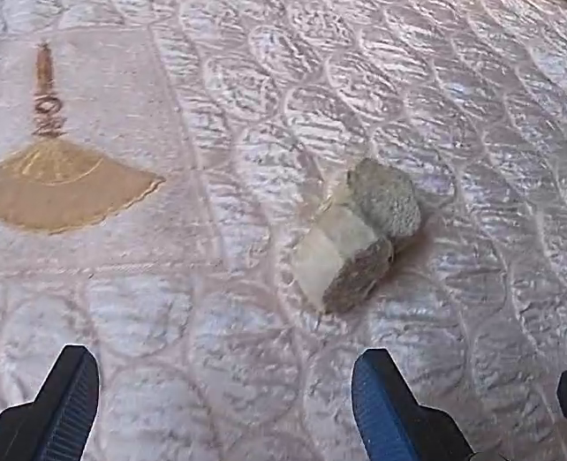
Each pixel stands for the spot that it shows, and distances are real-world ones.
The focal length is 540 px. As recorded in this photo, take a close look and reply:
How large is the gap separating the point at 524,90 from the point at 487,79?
2.2 cm

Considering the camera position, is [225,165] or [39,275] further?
[225,165]

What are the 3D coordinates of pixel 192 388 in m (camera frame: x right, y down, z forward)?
(-0.025, 0.044, 0.146)

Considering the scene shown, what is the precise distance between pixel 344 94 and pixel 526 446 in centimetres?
15.7

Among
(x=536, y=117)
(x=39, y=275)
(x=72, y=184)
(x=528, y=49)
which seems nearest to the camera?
(x=39, y=275)

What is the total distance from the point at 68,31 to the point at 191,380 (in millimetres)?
171

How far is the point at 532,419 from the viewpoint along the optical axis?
15.7 centimetres

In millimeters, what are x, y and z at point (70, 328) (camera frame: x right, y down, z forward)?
(-62, 29, 148)

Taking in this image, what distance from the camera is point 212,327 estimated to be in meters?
0.158

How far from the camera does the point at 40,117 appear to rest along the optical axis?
0.629ft

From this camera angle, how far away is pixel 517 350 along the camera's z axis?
17.1 centimetres

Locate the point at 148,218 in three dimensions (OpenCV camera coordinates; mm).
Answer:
(-44, -4, 175)

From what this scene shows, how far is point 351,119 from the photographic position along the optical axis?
219mm

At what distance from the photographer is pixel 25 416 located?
0.085 meters

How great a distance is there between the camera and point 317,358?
0.158 metres

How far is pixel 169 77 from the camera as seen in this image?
21.7cm

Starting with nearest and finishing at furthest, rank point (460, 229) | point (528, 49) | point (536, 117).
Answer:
point (460, 229) → point (536, 117) → point (528, 49)

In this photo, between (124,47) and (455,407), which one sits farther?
(124,47)

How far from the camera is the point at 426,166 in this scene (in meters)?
0.211

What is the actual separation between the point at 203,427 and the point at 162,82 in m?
0.140

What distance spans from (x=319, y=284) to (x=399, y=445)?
70mm

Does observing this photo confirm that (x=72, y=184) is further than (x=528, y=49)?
No

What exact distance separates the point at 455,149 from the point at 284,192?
81 mm
